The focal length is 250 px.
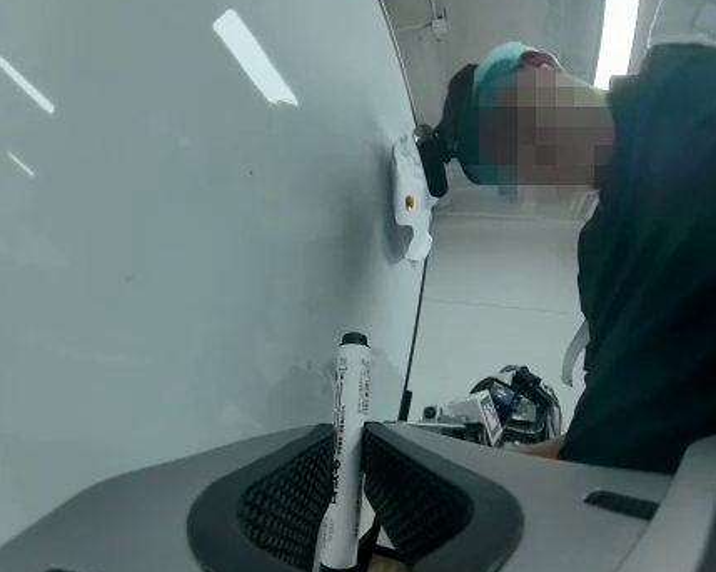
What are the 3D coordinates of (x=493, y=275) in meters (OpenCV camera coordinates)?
(1.296, -0.104, 2.272)

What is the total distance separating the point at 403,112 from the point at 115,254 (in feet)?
1.766

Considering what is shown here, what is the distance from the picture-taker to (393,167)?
364 millimetres

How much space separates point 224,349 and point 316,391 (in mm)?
111

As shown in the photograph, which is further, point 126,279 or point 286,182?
point 286,182

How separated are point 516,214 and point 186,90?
305.5 centimetres

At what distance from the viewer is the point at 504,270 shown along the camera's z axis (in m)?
2.263

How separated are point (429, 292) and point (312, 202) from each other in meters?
2.311

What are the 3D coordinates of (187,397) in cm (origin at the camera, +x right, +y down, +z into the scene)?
(-8.3, 5.4, 10.1)

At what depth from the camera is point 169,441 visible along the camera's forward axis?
0.089 meters

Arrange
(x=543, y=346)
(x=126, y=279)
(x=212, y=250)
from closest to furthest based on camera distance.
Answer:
(x=126, y=279) < (x=212, y=250) < (x=543, y=346)

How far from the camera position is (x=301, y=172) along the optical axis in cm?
17.9

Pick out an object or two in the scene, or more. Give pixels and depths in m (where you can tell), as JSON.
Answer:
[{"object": "board", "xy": [62, 202]}, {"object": "white gadget", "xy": [411, 199], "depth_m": 0.482}]

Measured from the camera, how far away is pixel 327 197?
0.706 ft

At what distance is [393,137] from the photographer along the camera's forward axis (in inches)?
15.23

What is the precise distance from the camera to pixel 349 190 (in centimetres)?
25.2

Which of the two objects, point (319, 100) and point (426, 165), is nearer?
point (319, 100)

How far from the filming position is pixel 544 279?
2.101m
